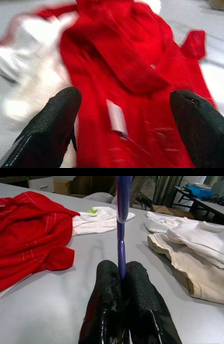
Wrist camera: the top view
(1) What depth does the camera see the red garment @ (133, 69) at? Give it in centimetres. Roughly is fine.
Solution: Estimated at 14 centimetres.
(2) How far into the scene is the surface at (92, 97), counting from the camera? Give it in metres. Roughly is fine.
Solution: Roughly 0.15 metres.
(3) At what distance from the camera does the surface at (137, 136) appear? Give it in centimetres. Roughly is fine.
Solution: I'd say 12 centimetres.
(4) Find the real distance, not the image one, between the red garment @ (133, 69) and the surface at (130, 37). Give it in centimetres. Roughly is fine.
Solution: About 6 centimetres apart.
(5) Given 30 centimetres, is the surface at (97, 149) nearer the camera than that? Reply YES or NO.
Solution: YES.
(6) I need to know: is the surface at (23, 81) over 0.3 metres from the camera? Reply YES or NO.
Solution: NO.
